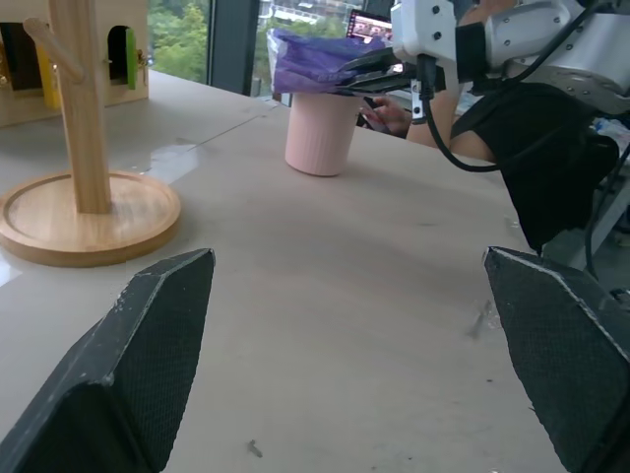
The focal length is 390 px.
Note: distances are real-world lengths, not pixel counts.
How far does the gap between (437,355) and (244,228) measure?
7.35 inches

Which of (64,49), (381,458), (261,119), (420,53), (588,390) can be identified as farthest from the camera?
(261,119)

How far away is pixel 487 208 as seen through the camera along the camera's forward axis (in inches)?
19.16

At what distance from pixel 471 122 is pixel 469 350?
620mm

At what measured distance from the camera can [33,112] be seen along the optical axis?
442 mm

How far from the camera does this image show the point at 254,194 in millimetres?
396

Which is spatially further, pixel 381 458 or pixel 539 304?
pixel 381 458

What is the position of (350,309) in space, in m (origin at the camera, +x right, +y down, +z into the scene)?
(0.024, 0.050, 0.272)

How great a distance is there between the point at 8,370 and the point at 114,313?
178 millimetres

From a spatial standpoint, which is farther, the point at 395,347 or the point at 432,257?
the point at 432,257

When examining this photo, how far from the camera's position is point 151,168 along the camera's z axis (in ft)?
1.329

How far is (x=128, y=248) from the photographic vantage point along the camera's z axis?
0.274m

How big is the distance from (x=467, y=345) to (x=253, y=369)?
0.482 ft

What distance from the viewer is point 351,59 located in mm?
385

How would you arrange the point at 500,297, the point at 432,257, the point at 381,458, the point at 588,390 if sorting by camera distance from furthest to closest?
the point at 432,257
the point at 381,458
the point at 500,297
the point at 588,390

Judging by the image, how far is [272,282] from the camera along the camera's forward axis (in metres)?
0.283

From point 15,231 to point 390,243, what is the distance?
29.4 centimetres

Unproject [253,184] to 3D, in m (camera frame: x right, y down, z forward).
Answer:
(-0.068, -0.058, 0.416)

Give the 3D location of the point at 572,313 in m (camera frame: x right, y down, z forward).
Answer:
(0.043, 0.013, 0.065)

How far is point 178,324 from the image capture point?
0.248 feet

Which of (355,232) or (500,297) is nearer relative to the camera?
(500,297)

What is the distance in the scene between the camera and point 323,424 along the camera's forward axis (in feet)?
0.642

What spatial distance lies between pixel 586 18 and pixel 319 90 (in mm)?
227
